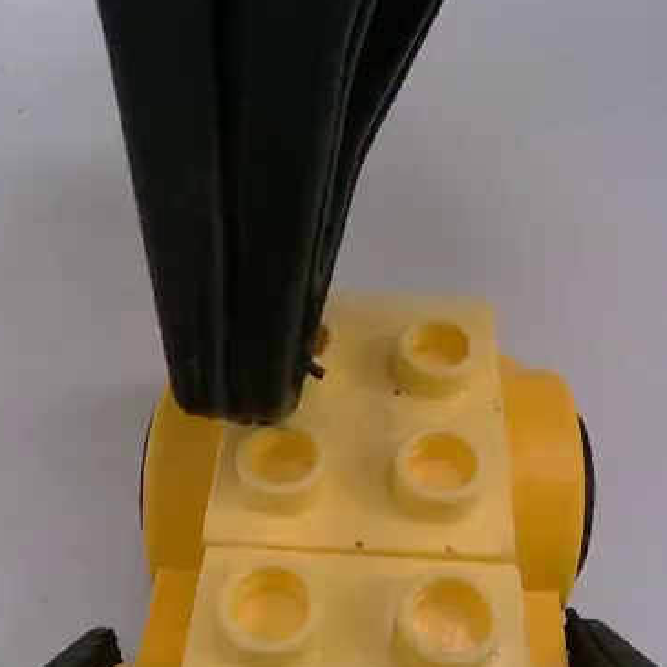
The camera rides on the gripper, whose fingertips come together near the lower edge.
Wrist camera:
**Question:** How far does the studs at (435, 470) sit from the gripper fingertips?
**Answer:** 1.3in

